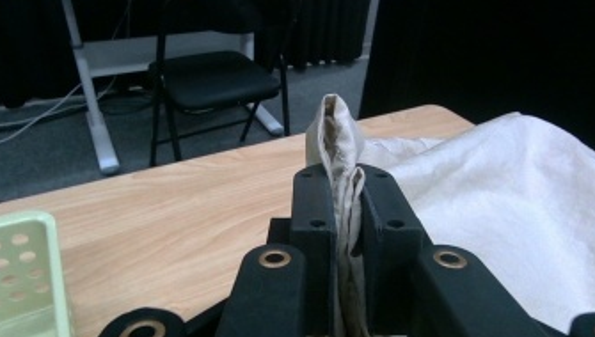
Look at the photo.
1. Depth to the spot at (x=546, y=252), please. Measure in cm. Digits only.
15.0
2. Is the gap between the camera and the spot at (x=352, y=78) smaller than 530 cm?
yes
3. Measure how much further back the spot at (x=89, y=84) is relative to the spot at (x=487, y=93). Measure in cm. Digits only.
41.9
4. I want to know how far the spot at (x=178, y=174) is from the camera. Measure in cm. Digits only.
43.3
5. The spot at (x=139, y=272) — depth? Measure in cm. Digits only.
32.3
6. Tell me how far into the scene the spot at (x=119, y=11) sits, measured from the camera. Measure in cm. Digits only.
171.9
